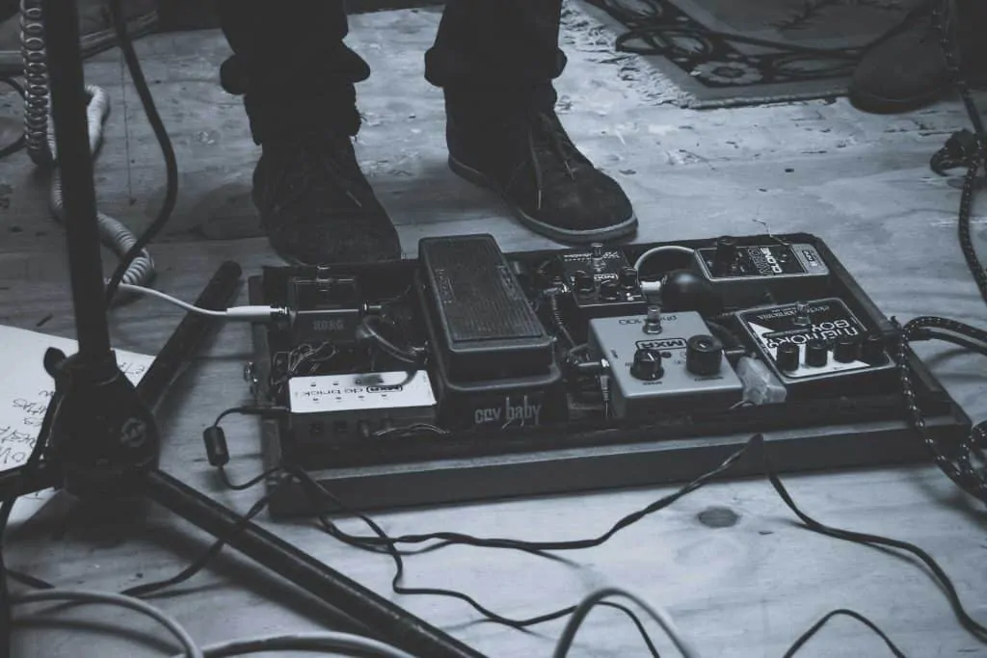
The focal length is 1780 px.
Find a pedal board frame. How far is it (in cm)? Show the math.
Pixel: (627, 441)
Edge pixels: (268, 465), (958, 407)
Apparent size = √((958 − 268)² + (465 − 407)²) = 692 px
Real size ≈ 57.2 cm
Distance from the camera = focal length × real size / apparent size = 1780 × 57.2 / 692 = 147.1 cm
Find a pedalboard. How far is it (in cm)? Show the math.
Pixel: (578, 367)
Edge pixels: (248, 377), (919, 362)
Apparent size = √((919 − 248)² + (377 − 362)²) = 671 px
Real size ≈ 57.0 cm
Distance from the camera = focal length × real size / apparent size = 1780 × 57.0 / 671 = 151.2 cm
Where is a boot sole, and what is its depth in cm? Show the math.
Pixel: (542, 226)
Edge pixels: (449, 167), (628, 236)
Apparent size = √((628 − 449)² + (236 − 167)²) = 192 px
Real size ≈ 20.4 cm
Distance from the camera = focal length × real size / apparent size = 1780 × 20.4 / 192 = 189.1 cm
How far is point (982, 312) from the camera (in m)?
1.75
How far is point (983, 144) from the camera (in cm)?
206.2
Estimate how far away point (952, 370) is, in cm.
164.0
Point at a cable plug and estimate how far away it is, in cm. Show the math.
Pixel: (257, 313)
Edge pixels: (226, 313), (289, 314)
Apparent size = √((289 − 226)² + (314 − 313)²) = 63 px
Real size ≈ 5.6 cm
Distance from the camera = focal length × real size / apparent size = 1780 × 5.6 / 63 = 158.2 cm
